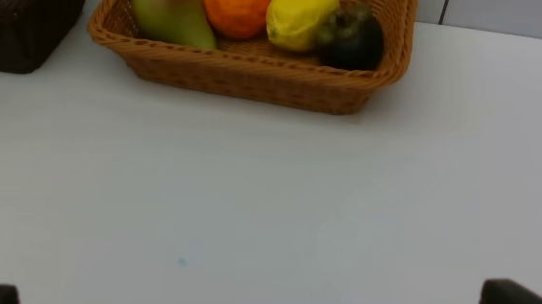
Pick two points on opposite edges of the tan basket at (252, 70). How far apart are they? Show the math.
True span ≈ 29.6 cm
Edge pixels: (97, 8), (411, 46)
Span in the image = √((411 − 97)² + (46 − 8)²) = 316 px
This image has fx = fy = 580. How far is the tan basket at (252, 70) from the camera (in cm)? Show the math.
Depth = focal length × true span ÷ span in the image = 580 × 29.6 ÷ 316 = 54.3 cm
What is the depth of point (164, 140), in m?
0.529
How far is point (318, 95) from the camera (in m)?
0.526
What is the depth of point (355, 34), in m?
0.529
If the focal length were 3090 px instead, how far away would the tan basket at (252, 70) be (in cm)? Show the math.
Depth = focal length × true span ÷ span in the image = 3090 × 29.6 ÷ 316 = 289.4 cm
